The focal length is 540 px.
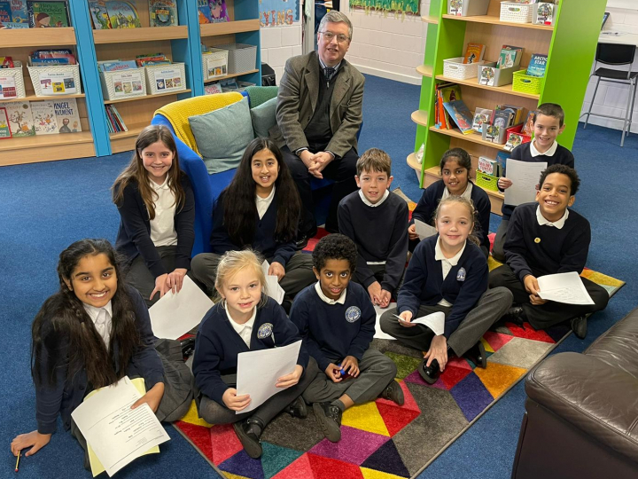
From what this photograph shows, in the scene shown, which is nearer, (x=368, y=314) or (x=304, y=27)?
(x=368, y=314)

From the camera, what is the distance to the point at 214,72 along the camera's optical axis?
5038mm

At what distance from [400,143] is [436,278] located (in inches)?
118

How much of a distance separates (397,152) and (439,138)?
843mm

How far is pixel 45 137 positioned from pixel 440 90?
126 inches

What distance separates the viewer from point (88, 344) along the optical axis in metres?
1.81

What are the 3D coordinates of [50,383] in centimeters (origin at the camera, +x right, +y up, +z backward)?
(-86, -46, -178)

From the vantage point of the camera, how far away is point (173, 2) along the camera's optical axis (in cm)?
465

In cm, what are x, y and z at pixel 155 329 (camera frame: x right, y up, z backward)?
(-70, -39, -236)

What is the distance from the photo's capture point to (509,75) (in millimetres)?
3635

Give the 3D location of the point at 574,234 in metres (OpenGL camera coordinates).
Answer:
(1.25, 0.02, -2.62)

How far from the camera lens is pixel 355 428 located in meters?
2.02

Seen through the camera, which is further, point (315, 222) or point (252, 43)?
point (252, 43)

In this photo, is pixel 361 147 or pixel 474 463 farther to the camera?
pixel 361 147

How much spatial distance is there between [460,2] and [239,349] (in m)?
2.79

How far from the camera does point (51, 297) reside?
1.81 m

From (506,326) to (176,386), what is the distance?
158cm

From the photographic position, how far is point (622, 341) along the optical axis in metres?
1.99

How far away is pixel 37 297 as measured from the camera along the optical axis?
9.09ft

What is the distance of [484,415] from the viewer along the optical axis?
210 cm

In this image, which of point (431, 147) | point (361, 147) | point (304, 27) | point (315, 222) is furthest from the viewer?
point (304, 27)

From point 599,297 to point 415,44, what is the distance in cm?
563

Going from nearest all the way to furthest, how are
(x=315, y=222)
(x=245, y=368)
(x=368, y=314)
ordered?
(x=245, y=368) → (x=368, y=314) → (x=315, y=222)
